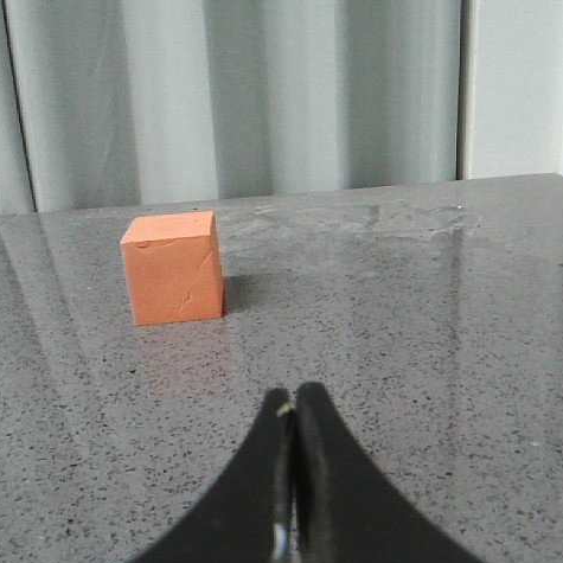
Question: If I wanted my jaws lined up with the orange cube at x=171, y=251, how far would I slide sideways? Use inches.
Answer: Left by 3.4in

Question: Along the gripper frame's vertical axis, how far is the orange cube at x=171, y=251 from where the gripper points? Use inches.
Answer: Down by 2.1in

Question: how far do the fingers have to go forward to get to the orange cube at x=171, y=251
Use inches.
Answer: 10.7in

